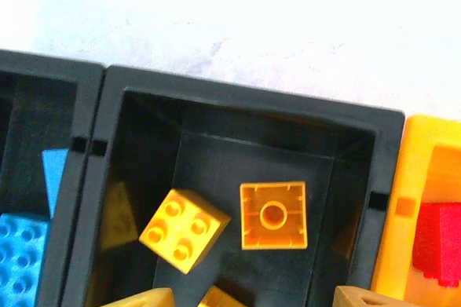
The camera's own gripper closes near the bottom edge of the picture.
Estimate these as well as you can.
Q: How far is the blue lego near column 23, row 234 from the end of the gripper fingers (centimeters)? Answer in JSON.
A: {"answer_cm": 16.4}
